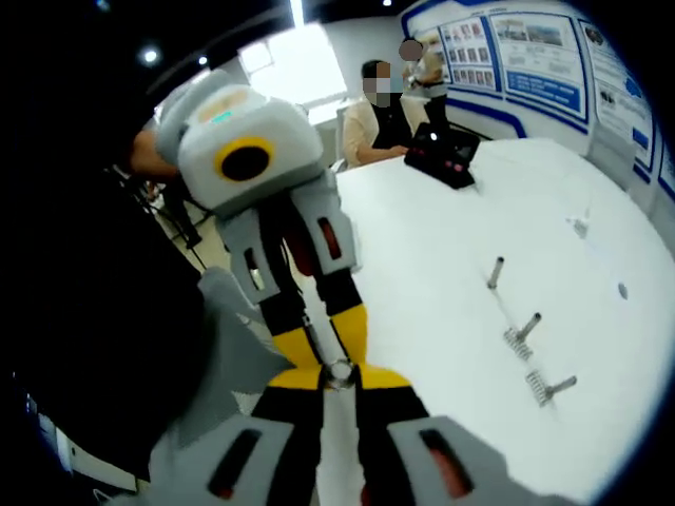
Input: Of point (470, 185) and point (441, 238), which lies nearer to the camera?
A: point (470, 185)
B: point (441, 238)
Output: B
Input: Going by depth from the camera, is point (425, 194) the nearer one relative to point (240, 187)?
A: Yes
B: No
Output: B
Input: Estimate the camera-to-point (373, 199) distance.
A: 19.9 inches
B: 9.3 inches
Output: A
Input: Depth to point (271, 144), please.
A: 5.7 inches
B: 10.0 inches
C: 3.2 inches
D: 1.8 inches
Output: C
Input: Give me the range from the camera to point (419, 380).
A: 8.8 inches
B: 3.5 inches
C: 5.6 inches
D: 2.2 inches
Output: A
